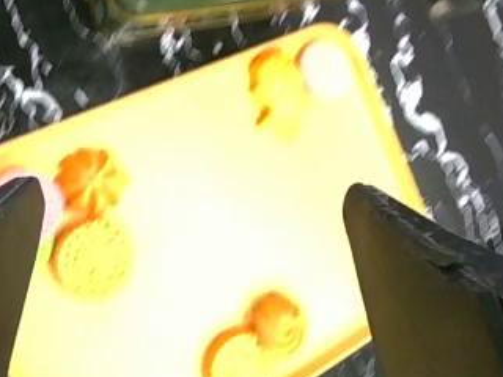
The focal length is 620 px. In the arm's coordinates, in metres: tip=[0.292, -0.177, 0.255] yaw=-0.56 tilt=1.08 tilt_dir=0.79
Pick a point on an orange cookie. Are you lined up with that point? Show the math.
Orange cookie: pixel (236, 365)
Spot straight below the gripper: (45, 207)
Error right in the image ~ 0.124 m
Error up in the image ~ -0.097 m
Image right, in the arm's axes = (cos(yaw), sin(yaw)) = (cos(-0.56), sin(-0.56)) = (0.847, -0.531)
Image up, in the arm's axes = (-sin(yaw), cos(yaw)) = (0.531, 0.847)
Move = error right * image right + error up * image up = 0.124 * (0.847, -0.531) + (-0.097) * (0.531, 0.847) = (0.054, -0.148) m
Goal = tip + move = (0.292, -0.177) + (0.054, -0.148) = (0.346, -0.325) m
Length of the move = sqrt(0.054**2 + (-0.148)**2) = 0.158 m
Lined up (within 0.02 m)? 0.158 >= 0.02, so no
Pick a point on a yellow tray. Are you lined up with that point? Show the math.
Yellow tray: pixel (228, 211)
Spot straight below the gripper: (45, 207)
Error right in the image ~ 0.121 m
Error up in the image ~ 0.000 m
Image right, in the arm's axes = (cos(yaw), sin(yaw)) = (cos(-0.56), sin(-0.56)) = (0.847, -0.531)
Image up, in the arm's axes = (-sin(yaw), cos(yaw)) = (0.531, 0.847)
Move = error right * image right + error up * image up = 0.121 * (0.847, -0.531) + 0.000 * (0.531, 0.847) = (0.102, -0.064) m
Goal = tip + move = (0.292, -0.177) + (0.102, -0.064) = (0.394, -0.241) m
Length of the move = sqrt(0.102**2 + (-0.064)**2) = 0.120 m
Lined up (within 0.02 m)? 0.120 >= 0.02, so no
